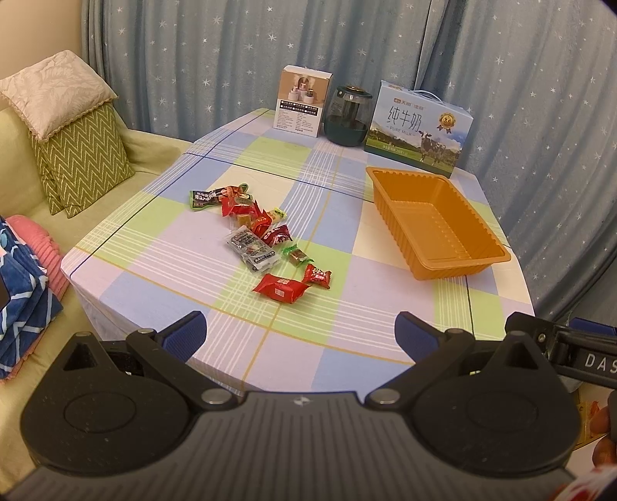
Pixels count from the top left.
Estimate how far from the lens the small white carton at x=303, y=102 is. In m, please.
0.739
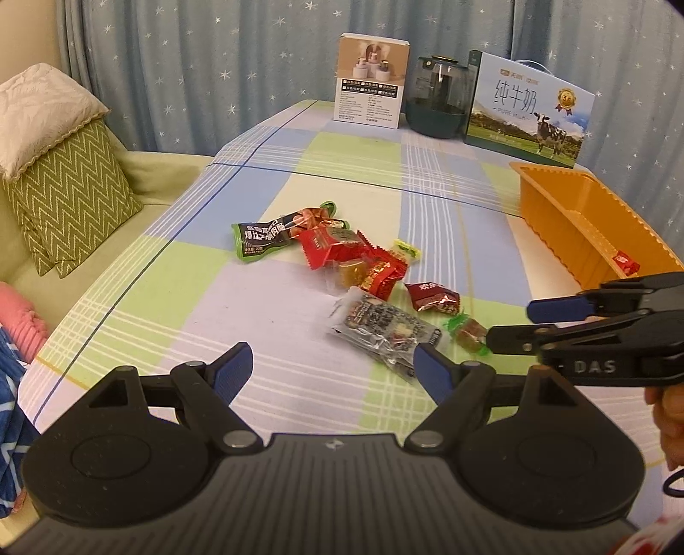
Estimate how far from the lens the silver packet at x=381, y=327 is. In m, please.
0.215
